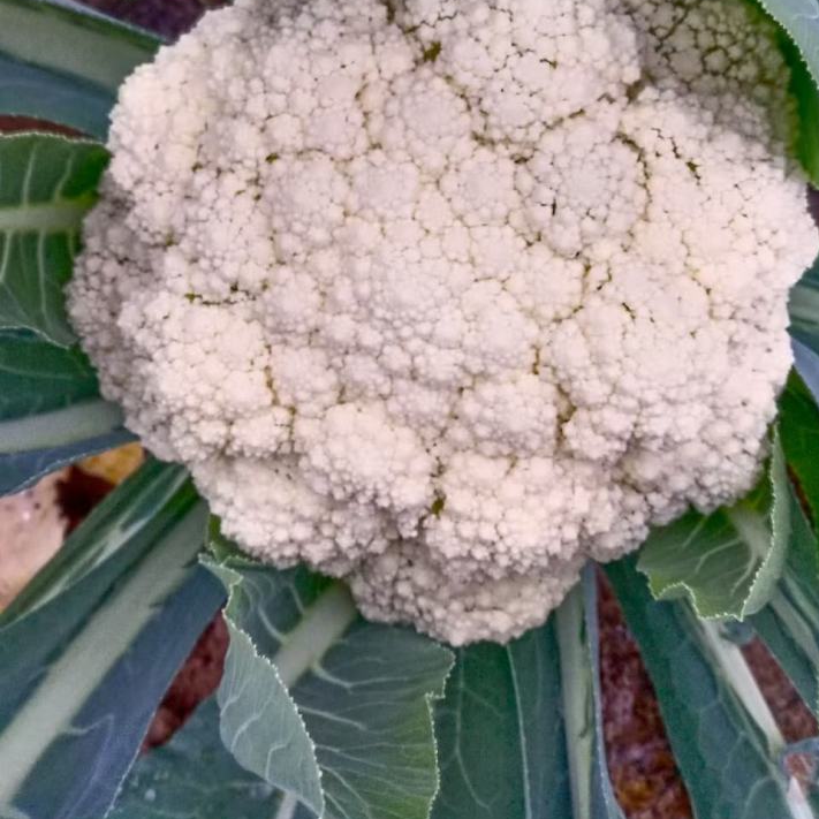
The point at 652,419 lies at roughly 410 millimeters from the camera.
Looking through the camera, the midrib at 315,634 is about 450 millimeters away.
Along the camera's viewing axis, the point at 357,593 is 456 millimeters out.
